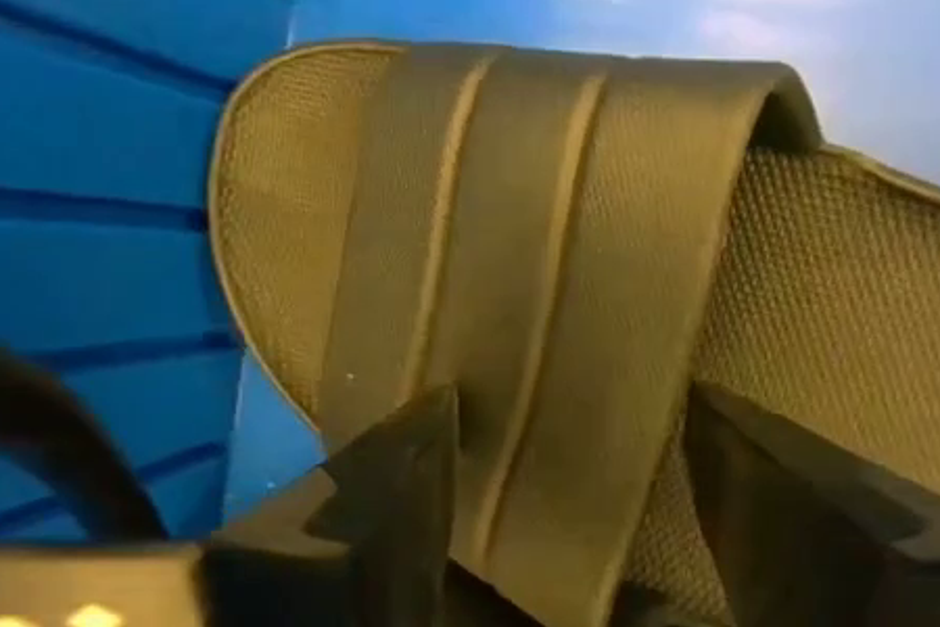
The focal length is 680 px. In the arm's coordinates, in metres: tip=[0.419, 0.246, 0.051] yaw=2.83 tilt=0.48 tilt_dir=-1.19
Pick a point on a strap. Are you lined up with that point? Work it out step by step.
Strap: at (554, 268)
Spot straight below the gripper: (579, 412)
Gap right in the picture ≈ -0.003 m
Gap up in the picture ≈ 0.023 m
Picture right, in the arm's axes = (cos(yaw), sin(yaw)) = (cos(2.83), sin(2.83)) = (-0.952, 0.307)
Picture up, in the arm's axes = (-sin(yaw), cos(yaw)) = (-0.307, -0.952)
Move = gap right × picture right + gap up × picture up = -0.003 × (-0.952, 0.307) + 0.023 × (-0.307, -0.952) = (-0.004, -0.023) m
New position = tip + move = (0.419, 0.246) + (-0.004, -0.023) = (0.415, 0.223) m
Distance to move = √((-0.004)² + (-0.023)²) = 0.023 m
Lined up (within 0.02 m)? 0.023 ≥ 0.02, so no
